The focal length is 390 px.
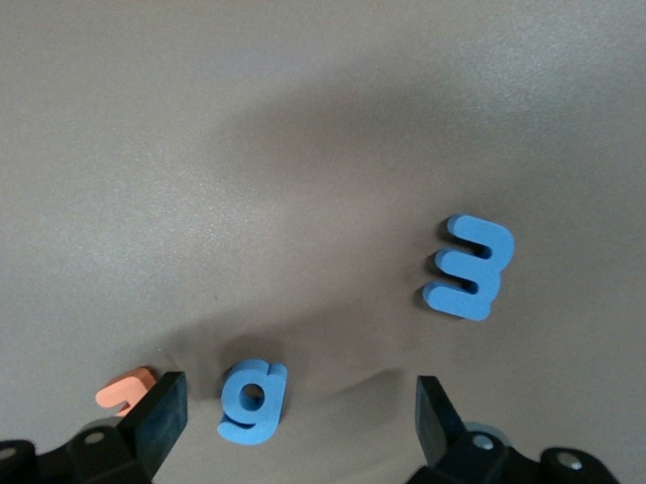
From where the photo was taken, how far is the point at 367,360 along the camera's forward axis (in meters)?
0.157

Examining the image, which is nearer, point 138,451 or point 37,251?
point 138,451

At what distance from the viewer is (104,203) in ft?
0.472

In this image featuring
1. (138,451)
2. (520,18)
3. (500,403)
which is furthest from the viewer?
(500,403)

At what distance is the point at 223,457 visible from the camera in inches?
6.44

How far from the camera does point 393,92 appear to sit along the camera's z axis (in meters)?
0.139

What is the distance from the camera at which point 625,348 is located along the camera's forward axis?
0.157 m

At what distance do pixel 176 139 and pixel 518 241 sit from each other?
133 mm

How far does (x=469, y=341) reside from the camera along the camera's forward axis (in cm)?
15.6

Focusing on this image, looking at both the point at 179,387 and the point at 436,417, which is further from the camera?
the point at 179,387

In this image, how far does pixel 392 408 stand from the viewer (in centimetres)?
16.0

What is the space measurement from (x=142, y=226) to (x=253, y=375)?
7.0 centimetres

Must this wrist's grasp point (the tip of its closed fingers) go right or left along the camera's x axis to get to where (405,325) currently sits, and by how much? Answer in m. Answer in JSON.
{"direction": "right", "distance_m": 0.041}

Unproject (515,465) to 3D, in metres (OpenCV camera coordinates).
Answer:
(0.049, 0.057, 0.101)

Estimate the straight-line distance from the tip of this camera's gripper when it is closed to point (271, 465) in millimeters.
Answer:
33

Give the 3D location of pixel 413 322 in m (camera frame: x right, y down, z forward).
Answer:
(0.034, 0.030, 0.154)

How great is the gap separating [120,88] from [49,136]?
0.103ft

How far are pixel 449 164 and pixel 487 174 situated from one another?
0.048 feet

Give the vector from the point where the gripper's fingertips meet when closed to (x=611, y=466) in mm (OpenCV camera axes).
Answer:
(132, 32, 2)

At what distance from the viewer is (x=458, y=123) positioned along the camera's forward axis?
141 mm

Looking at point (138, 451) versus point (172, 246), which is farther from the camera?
point (172, 246)

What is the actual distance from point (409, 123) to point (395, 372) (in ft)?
0.318

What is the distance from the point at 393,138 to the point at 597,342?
116 millimetres

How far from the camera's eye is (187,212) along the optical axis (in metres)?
0.145

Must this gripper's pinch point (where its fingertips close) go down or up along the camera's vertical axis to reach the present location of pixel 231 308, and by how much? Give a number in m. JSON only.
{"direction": "up", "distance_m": 0.038}

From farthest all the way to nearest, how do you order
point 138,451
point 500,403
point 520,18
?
point 500,403, point 520,18, point 138,451

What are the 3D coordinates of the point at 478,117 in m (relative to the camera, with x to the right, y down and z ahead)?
(0.055, -0.047, 0.141)
